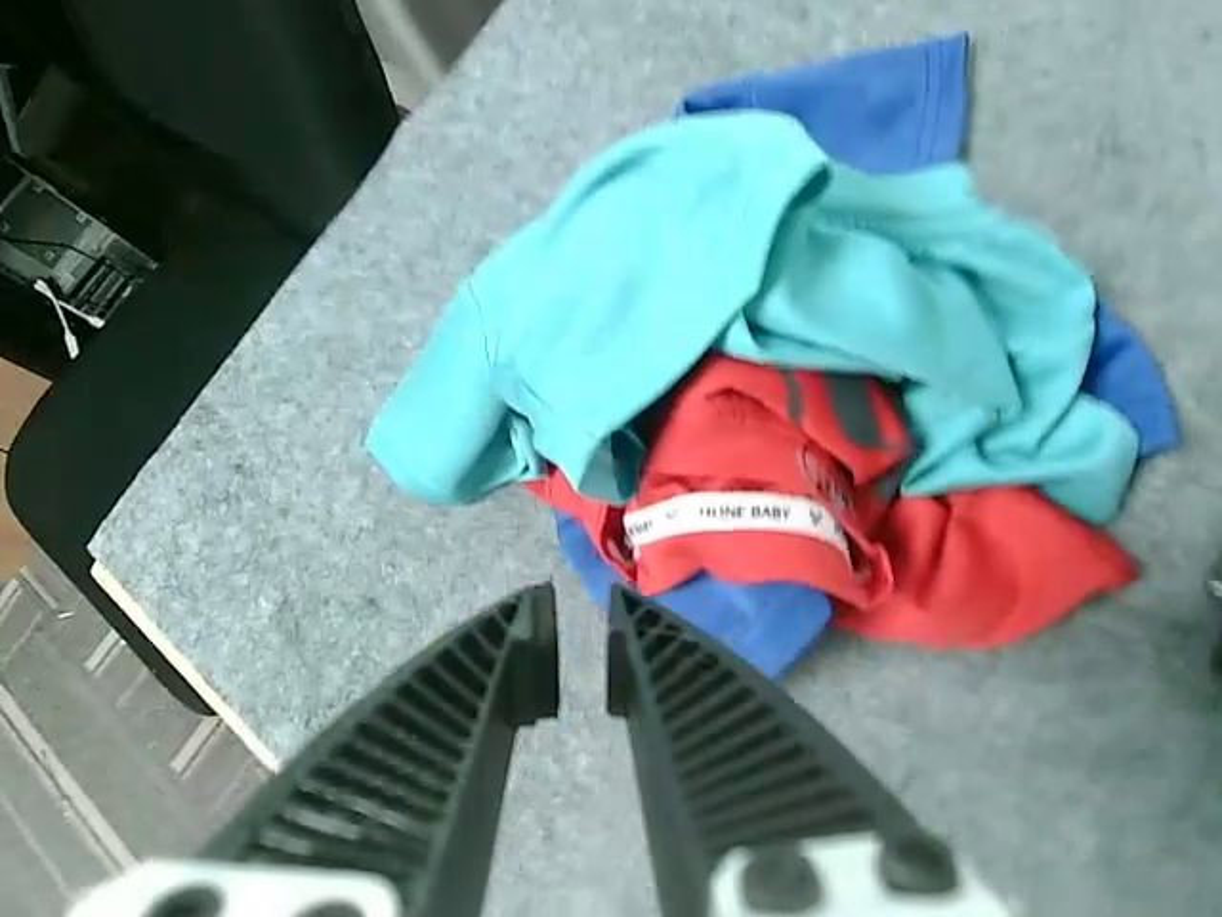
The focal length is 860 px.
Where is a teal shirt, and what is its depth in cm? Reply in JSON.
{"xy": [711, 234], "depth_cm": 24.2}
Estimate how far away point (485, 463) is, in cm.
34.6
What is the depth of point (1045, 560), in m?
0.283
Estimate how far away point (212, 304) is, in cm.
86.2
